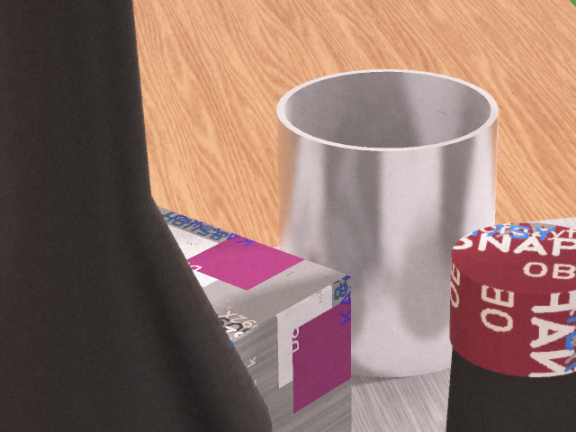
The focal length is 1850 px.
Along the camera's viewing axis, the mug at [388, 201] is 0.731 m out.
Along the camera's viewing axis, the surface at [447, 287] is 0.755 m out.
Between the surface at [367, 258] and the surface at [538, 7], the more distant from the lens is the surface at [538, 7].
In camera coordinates, the surface at [552, 236] has a depth of 0.352 m.
